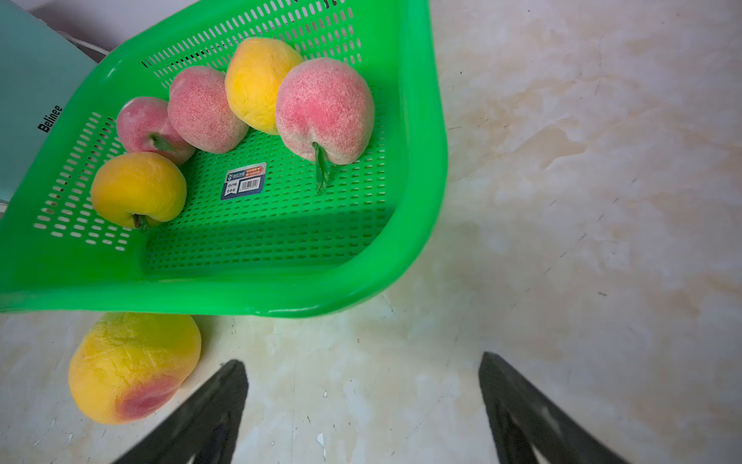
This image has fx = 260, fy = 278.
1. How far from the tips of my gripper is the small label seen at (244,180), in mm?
247
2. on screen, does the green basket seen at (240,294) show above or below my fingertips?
above
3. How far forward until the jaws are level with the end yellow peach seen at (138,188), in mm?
178
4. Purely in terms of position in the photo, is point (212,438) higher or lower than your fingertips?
lower
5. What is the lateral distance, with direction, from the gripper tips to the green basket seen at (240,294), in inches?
left 2.4
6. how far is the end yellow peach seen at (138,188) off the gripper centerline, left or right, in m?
left 0.223
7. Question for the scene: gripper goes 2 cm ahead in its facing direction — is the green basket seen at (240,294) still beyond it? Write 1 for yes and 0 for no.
1
